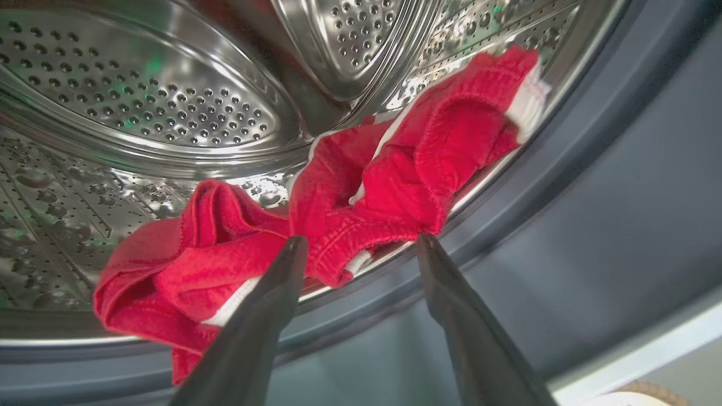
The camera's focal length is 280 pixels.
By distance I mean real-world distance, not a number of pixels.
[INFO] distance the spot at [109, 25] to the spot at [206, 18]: 0.09 m
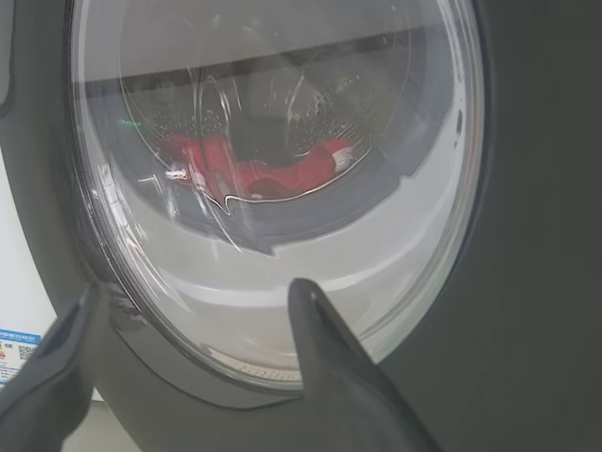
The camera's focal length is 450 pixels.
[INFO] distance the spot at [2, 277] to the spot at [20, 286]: 0.02 m
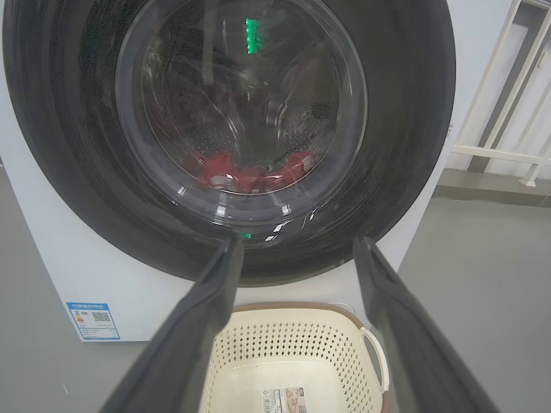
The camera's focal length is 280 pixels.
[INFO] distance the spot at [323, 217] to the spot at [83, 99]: 0.33 m
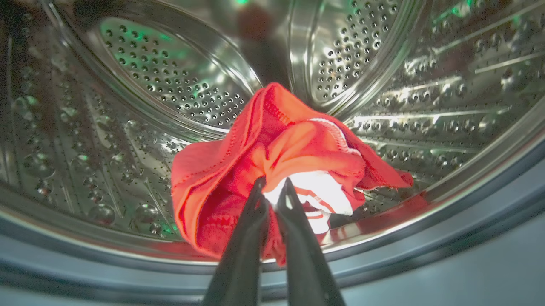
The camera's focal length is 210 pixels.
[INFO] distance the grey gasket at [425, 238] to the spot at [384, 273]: 0.04 m
